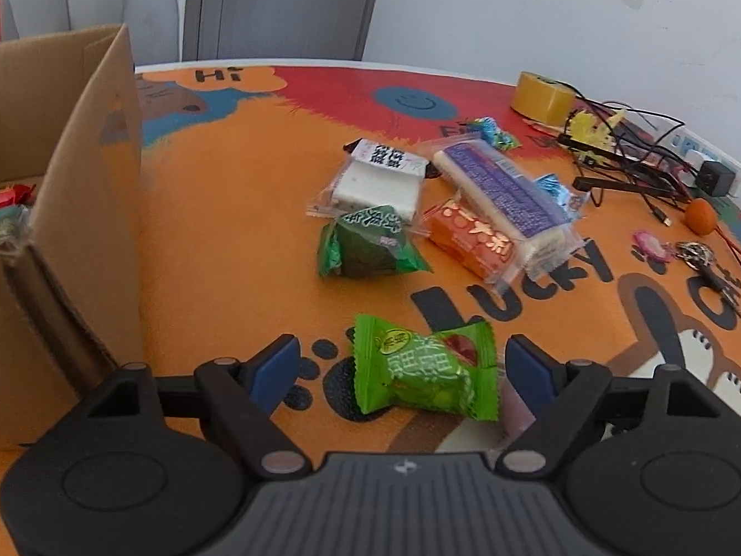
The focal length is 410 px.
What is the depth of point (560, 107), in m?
0.476
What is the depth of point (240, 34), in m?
1.574
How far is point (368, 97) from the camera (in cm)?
41.3
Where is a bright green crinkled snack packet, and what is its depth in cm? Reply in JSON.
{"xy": [428, 369], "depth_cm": 15.0}
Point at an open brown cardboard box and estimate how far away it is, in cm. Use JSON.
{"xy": [71, 183], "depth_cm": 8.5}
